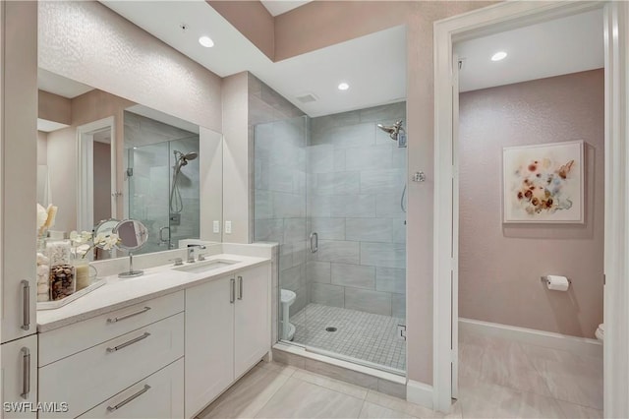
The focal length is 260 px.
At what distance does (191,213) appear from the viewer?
7.30ft

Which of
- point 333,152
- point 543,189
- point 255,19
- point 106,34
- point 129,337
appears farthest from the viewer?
point 333,152

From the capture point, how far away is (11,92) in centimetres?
87

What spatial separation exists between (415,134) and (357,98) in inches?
56.4

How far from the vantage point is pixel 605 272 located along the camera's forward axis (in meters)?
1.37

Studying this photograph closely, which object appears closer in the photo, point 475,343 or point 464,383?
point 464,383

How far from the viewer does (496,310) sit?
2.59m

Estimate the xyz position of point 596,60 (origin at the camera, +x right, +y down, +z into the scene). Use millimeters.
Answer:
(2327, -1230, 2109)

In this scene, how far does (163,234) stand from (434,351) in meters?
2.12

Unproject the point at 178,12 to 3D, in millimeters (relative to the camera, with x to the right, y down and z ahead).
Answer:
(-897, -1299, 1683)

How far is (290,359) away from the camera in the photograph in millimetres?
2145

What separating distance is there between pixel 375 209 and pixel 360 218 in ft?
0.74

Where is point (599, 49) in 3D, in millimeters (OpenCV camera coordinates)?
(2200, -1235, 1974)

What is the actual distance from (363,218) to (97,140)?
100 inches

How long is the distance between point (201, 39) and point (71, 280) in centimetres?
182

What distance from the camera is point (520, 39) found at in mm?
1890

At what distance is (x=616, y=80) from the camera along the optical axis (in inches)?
51.1

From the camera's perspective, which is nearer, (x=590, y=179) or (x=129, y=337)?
(x=129, y=337)

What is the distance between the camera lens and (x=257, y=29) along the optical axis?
6.71 ft

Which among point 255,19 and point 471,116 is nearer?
point 255,19

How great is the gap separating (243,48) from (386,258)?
253cm

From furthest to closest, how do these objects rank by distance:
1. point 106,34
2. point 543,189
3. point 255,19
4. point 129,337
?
point 543,189 → point 255,19 → point 106,34 → point 129,337

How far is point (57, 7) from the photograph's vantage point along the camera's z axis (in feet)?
4.68
